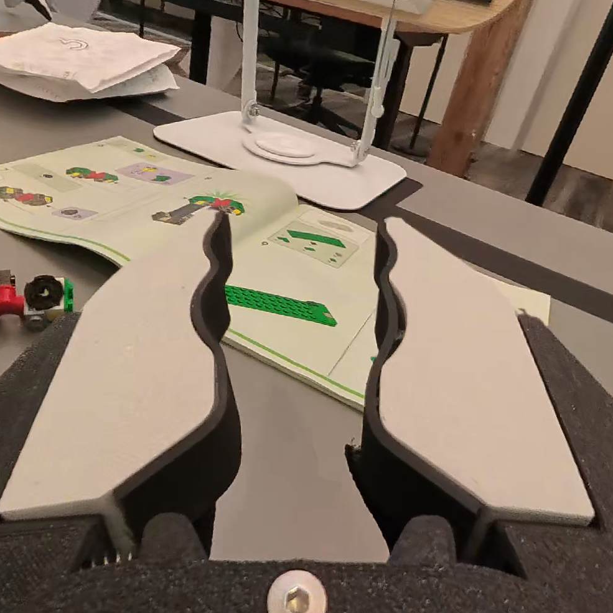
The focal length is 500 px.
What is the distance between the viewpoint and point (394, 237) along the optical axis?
11.4 cm

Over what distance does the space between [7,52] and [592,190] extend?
3344 millimetres

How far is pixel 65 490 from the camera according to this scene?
0.07 meters

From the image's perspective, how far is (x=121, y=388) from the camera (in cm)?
7.8

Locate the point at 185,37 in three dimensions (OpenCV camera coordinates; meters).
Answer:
(-1.190, -2.667, 4.691)

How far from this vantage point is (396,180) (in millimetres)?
489

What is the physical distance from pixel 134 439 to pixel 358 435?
0.529 feet

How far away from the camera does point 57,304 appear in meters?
0.23

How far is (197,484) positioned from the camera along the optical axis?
0.239ft

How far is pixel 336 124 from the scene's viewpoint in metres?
2.64

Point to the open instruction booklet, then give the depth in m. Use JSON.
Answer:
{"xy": [159, 196], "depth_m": 0.344}

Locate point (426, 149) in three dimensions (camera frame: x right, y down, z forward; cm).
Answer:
(75.8, -99.9, 308.3)

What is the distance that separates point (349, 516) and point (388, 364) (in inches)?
4.96

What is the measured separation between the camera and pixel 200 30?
2.25 metres
